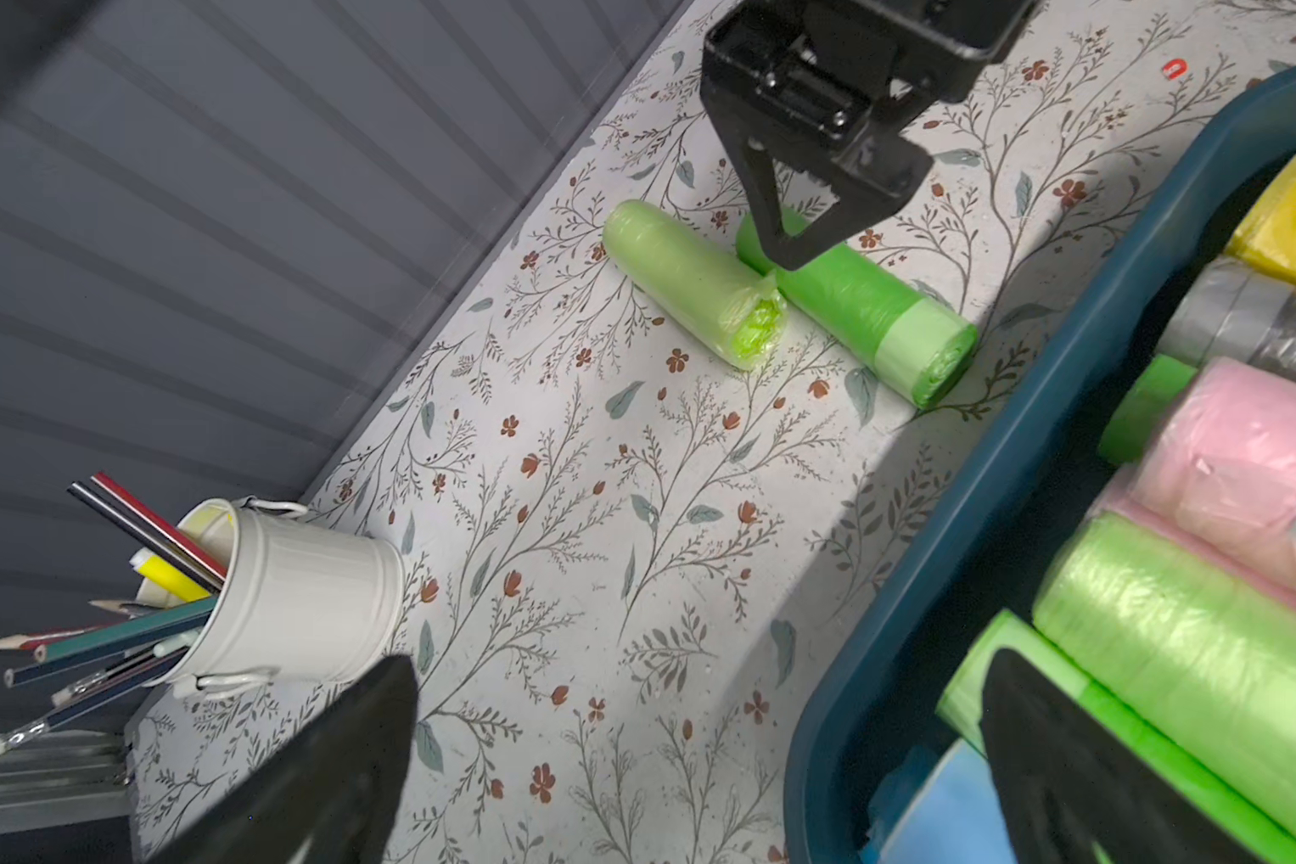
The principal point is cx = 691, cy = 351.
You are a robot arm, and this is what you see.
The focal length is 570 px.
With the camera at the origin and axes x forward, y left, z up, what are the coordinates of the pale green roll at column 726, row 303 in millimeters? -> (320, -18, 27)
